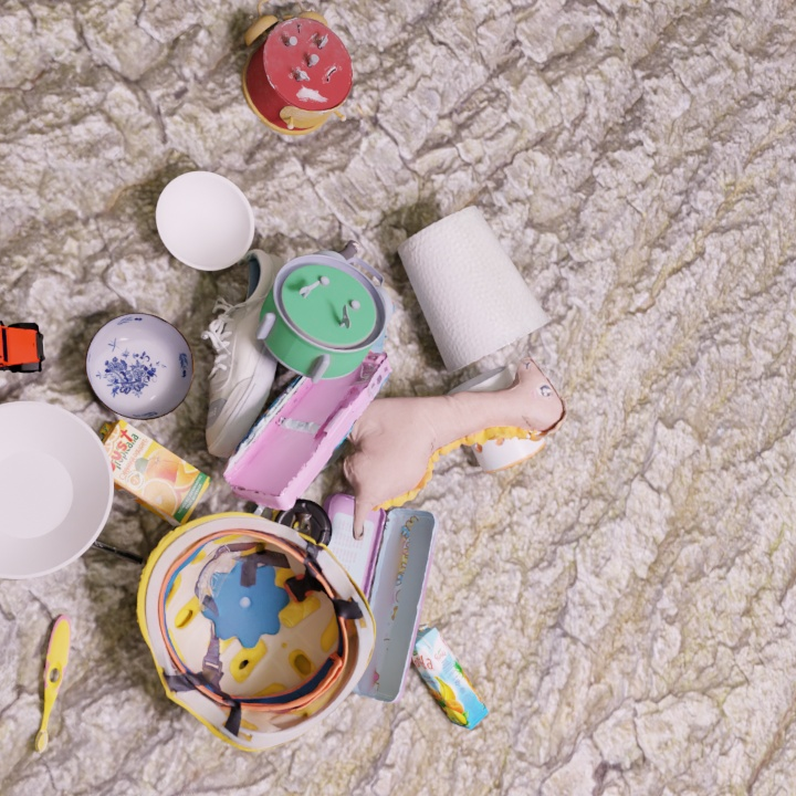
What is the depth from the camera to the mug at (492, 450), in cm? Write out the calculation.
Opposite edges: (476, 376), (512, 466)
Physical span across the view ~ 11.6 cm
Span in pixels = sqrt((512 - 476)**2 + (466 - 376)**2) = 97 px
Focal length ~ 1010 px
Depth = focal length * physical span / span in pixels = 1010 * 11.6 / 97 = 120.8 cm
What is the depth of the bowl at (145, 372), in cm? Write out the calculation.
Opposite edges: (85, 366), (193, 366)
Physical span across the view ~ 11.4 cm
Span in pixels = 193 - 85 = 108 px
Depth = focal length * physical span / span in pixels = 1010 * 11.4 / 108 = 106.6 cm
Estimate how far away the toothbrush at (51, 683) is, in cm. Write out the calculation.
Opposite edges: (64, 614), (40, 752)
Physical span across the view ~ 14.0 cm
Span in pixels = sqrt((64 - 40)**2 + (752 - 614)**2) = 140 px
Depth = focal length * physical span / span in pixels = 1010 * 14.0 / 140 = 101.0 cm
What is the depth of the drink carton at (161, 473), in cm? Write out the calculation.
Opposite edges: (100, 431), (201, 499)
Physical span across the view ~ 12.8 cm
Span in pixels = sqrt((201 - 100)**2 + (499 - 431)**2) = 122 px
Depth = focal length * physical span / span in pixels = 1010 * 12.8 / 122 = 106.0 cm
